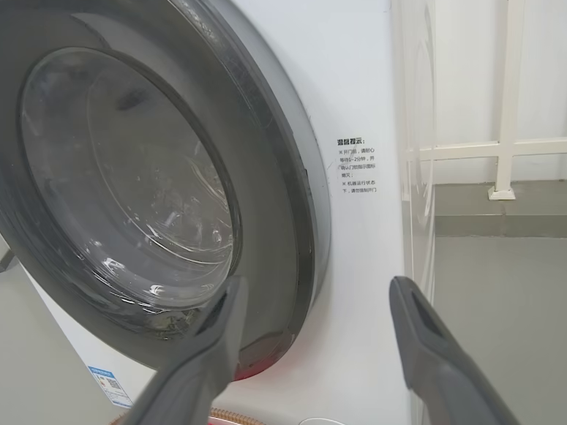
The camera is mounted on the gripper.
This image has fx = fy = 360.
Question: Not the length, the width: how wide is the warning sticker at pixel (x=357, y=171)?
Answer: Edge to edge, the warning sticker at pixel (x=357, y=171) spans 3.1 cm.

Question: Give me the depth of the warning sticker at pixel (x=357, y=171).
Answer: The distance from the camera to the warning sticker at pixel (x=357, y=171) is 28.4 cm.

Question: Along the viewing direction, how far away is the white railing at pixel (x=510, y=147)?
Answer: The camera sees the white railing at pixel (x=510, y=147) at a depth of 92.0 cm.

